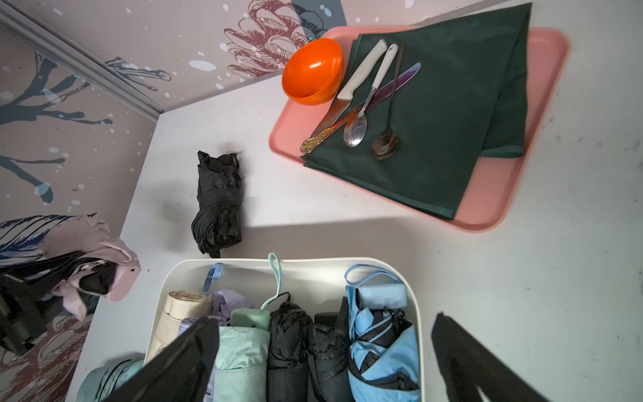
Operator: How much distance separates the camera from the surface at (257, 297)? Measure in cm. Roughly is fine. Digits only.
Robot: 36
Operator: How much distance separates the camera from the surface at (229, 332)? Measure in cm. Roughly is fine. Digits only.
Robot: 25
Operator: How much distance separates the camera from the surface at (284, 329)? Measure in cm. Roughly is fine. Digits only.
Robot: 26
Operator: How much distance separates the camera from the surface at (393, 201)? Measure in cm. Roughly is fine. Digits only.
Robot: 30
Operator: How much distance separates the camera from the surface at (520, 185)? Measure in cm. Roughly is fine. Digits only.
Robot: 26
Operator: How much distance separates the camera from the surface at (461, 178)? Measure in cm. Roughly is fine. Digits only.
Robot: 28
